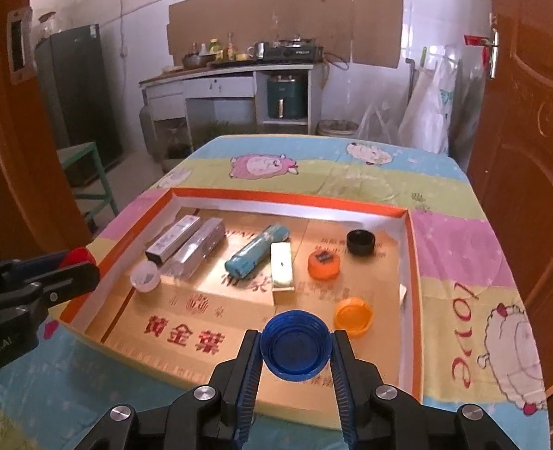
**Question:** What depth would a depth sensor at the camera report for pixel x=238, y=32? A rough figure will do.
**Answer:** 1.8 m

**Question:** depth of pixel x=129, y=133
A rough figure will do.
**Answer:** 2.5 m

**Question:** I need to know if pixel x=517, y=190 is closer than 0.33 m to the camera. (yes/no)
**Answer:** no

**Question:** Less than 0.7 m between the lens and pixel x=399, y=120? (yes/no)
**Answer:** no

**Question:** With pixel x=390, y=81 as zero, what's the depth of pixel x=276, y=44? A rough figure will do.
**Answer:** -0.2 m

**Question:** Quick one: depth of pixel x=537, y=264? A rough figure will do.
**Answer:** 0.4 m

